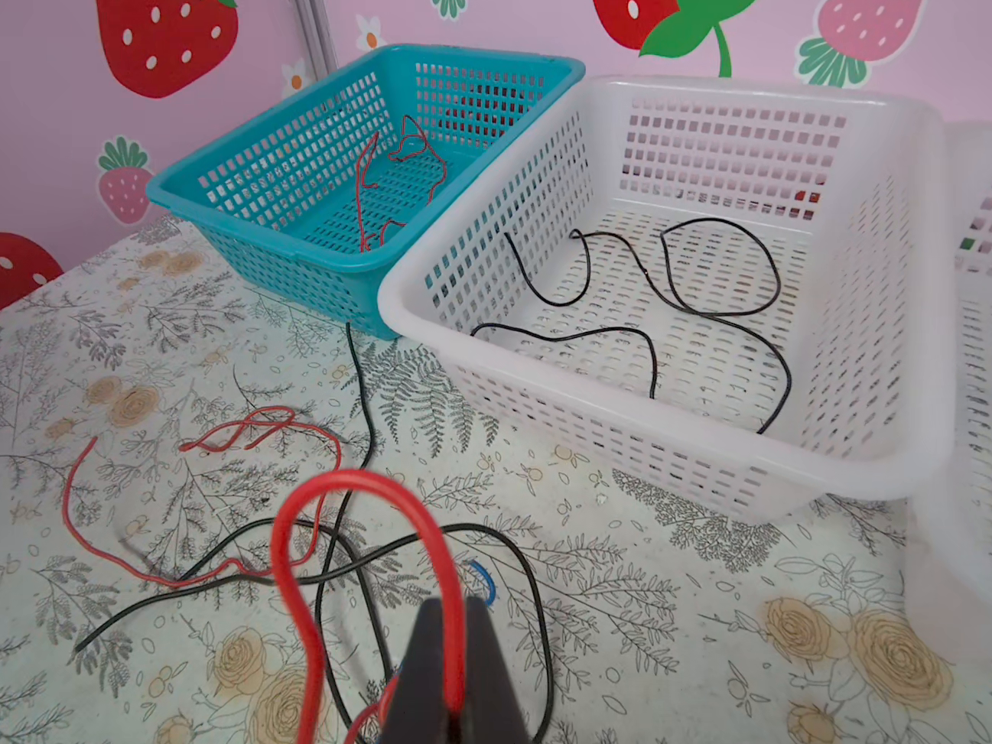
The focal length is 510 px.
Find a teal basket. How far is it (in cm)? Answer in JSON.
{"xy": [261, 187], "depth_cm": 51.0}
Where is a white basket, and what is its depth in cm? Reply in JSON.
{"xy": [644, 152], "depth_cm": 47.9}
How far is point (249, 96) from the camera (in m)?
0.722
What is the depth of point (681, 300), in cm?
38.8
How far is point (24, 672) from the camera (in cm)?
27.8
